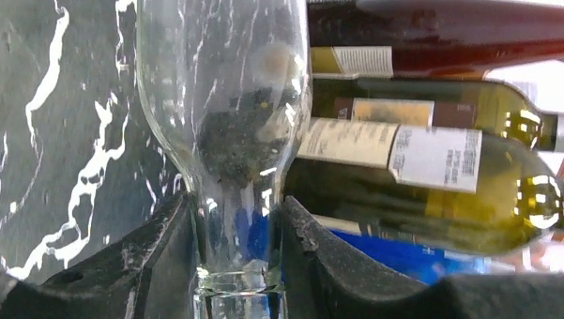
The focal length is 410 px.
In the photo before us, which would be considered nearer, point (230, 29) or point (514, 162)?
point (230, 29)

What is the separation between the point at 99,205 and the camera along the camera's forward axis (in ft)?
0.69

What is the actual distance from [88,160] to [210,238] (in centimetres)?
11.5

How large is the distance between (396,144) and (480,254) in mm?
79

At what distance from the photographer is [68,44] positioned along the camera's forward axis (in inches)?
7.11

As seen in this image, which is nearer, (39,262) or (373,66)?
(39,262)

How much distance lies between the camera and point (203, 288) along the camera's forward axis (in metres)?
0.12

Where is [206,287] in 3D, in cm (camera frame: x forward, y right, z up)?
(12.0, -2.2, -3.8)

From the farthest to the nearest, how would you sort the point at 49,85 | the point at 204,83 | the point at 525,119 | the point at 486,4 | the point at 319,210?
1. the point at 486,4
2. the point at 525,119
3. the point at 319,210
4. the point at 49,85
5. the point at 204,83

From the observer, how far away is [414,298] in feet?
0.14

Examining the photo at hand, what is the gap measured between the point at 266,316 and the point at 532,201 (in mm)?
171

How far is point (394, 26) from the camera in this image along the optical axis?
359 mm

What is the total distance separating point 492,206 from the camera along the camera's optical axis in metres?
0.22

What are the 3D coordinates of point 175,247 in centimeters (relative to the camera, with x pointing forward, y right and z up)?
(10.2, -2.7, -2.2)

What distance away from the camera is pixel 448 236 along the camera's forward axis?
9.39 inches

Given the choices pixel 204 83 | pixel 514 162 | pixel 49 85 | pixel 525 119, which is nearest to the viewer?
pixel 204 83

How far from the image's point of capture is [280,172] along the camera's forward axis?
0.404 feet

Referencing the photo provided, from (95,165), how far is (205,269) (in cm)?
11.6

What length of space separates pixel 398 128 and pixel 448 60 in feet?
0.44

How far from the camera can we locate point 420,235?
24.6 cm

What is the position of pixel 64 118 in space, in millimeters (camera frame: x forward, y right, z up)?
(183, -104, 19)

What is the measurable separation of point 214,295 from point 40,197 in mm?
111

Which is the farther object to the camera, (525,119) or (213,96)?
(525,119)
